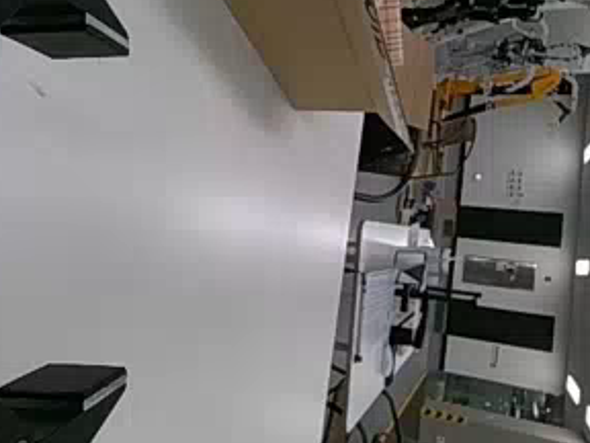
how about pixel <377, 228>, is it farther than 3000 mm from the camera no
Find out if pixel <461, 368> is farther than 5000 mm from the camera yes
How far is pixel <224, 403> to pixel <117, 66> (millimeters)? That's roughly 326 mm.
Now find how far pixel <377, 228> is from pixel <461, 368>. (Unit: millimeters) I get 7386 mm.
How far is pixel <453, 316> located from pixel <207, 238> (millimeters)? Best guess: 8201 mm.
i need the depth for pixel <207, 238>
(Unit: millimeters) Close to 411 mm.
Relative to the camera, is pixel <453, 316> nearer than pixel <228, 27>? no
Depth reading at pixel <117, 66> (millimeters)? It's roughly 304 mm from the lens.
